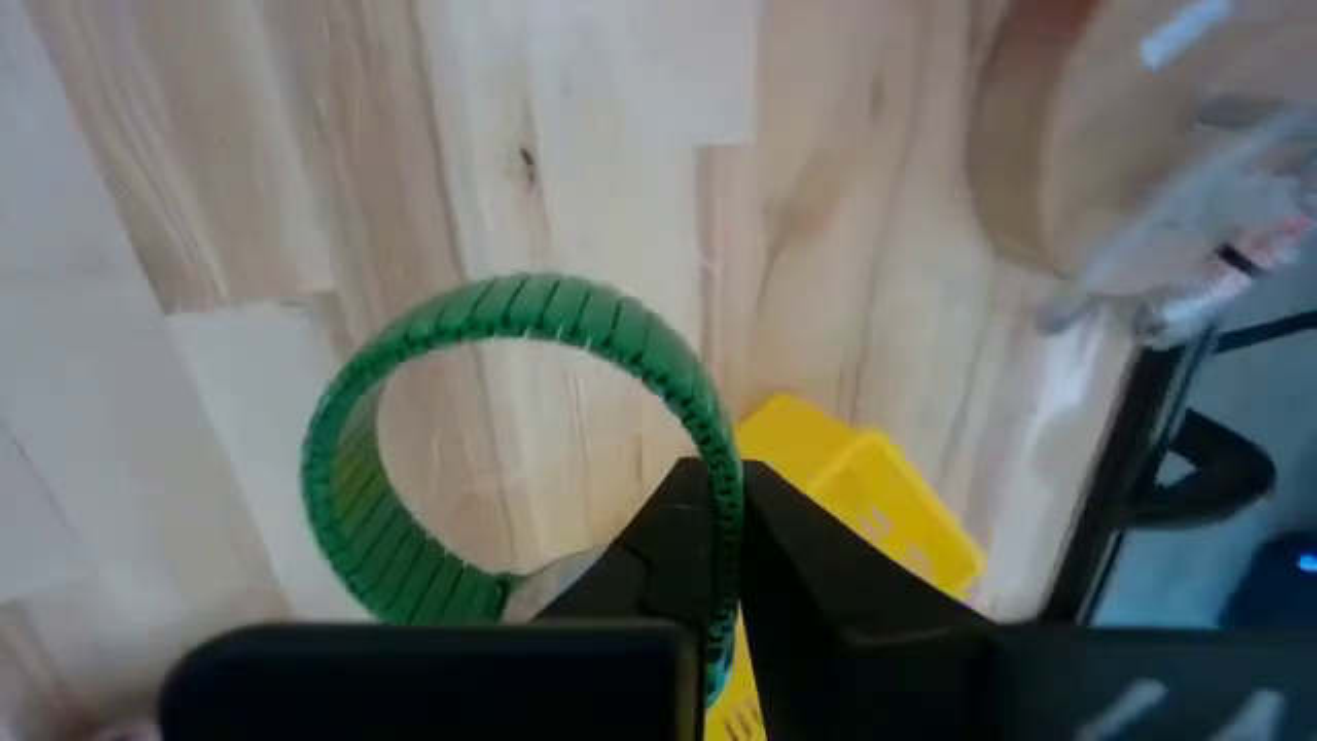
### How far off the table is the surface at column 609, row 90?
Around 0.0 centimetres

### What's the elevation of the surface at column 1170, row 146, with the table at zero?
Around 3.4 centimetres

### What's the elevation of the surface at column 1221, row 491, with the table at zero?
Around 3.9 centimetres

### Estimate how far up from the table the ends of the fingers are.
Around 12.1 centimetres

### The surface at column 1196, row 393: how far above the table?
Around 1.7 centimetres

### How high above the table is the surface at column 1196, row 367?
Around 1.6 centimetres

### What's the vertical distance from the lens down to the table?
Around 19.8 centimetres

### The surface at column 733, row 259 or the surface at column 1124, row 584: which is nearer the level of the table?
The surface at column 733, row 259

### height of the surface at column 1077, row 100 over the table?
Around 3.3 centimetres

